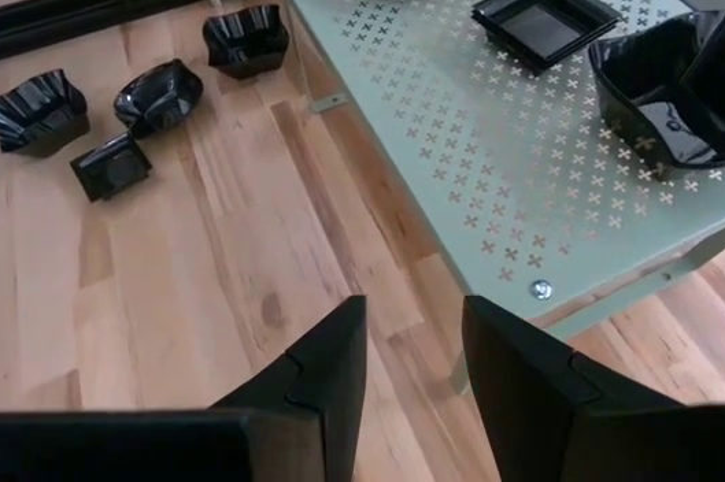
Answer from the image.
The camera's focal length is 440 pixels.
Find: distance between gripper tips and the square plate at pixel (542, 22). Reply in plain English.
The separation between the fingertips and the square plate at pixel (542, 22) measures 230 millimeters.
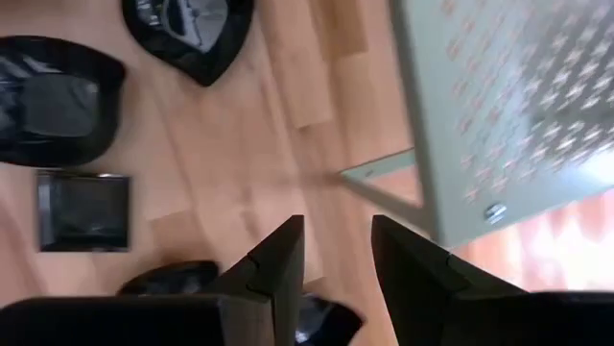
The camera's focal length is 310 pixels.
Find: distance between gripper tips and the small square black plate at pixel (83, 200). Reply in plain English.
The separation between the fingertips and the small square black plate at pixel (83, 200) measures 224 millimeters.
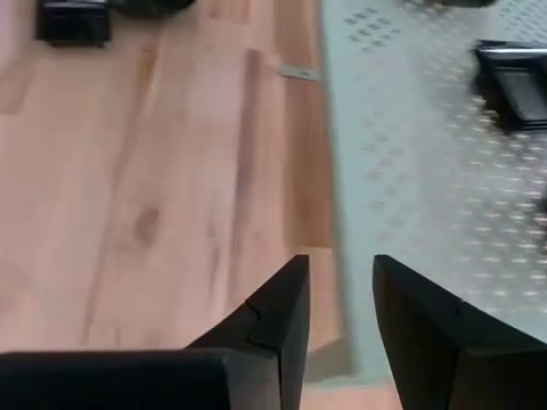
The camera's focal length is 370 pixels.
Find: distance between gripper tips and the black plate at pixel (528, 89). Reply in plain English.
The separation between the fingertips and the black plate at pixel (528, 89) measures 182 millimeters.
